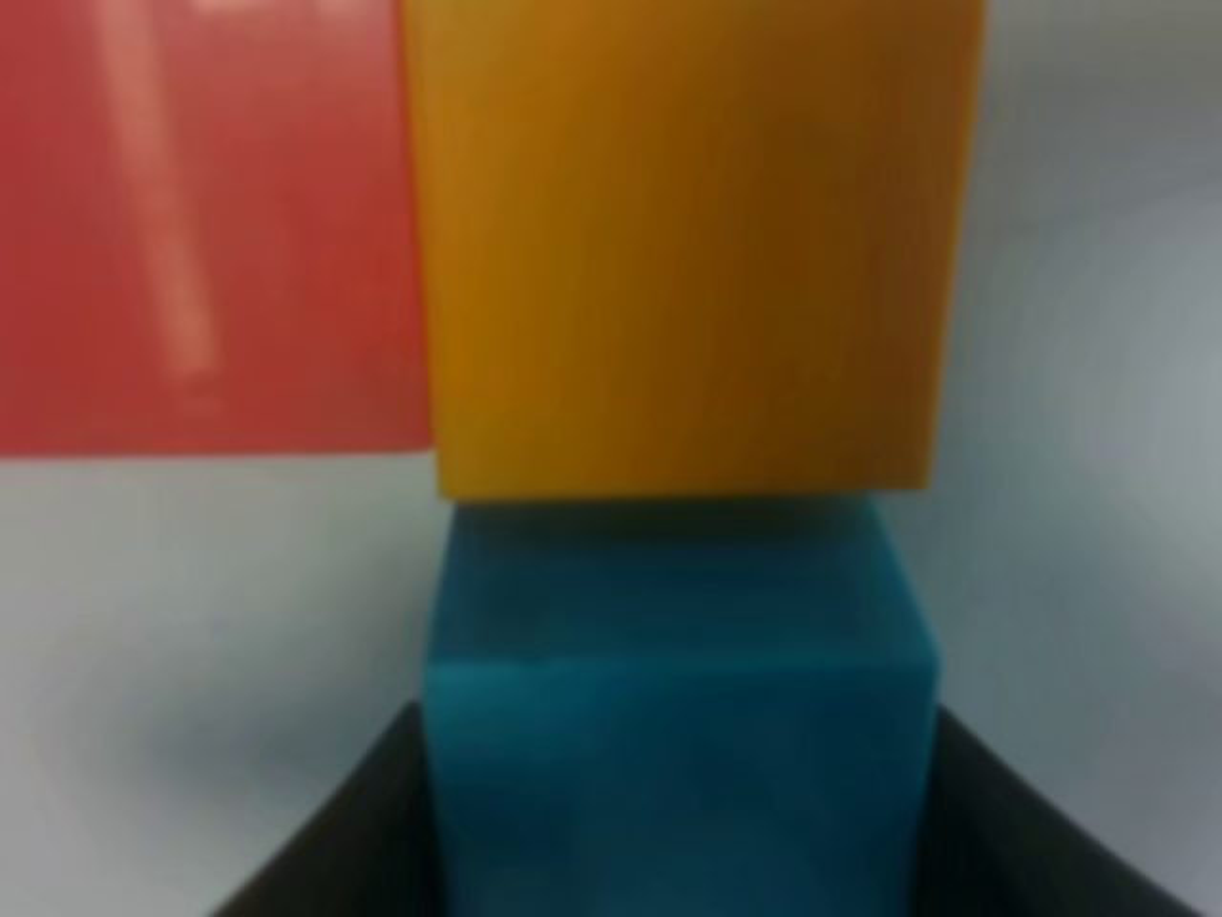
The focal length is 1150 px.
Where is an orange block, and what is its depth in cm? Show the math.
Pixel: (690, 201)
Opposite edges: (422, 250), (953, 250)
Span in pixels = 953 − 422 = 531 px
Actual span ≈ 4.1 cm
Distance from the camera = focal length × actual span / span in pixels = 1150 × 4.1 / 531 = 8.9 cm
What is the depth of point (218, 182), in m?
0.103
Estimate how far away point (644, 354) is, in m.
0.092
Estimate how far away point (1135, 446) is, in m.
0.132
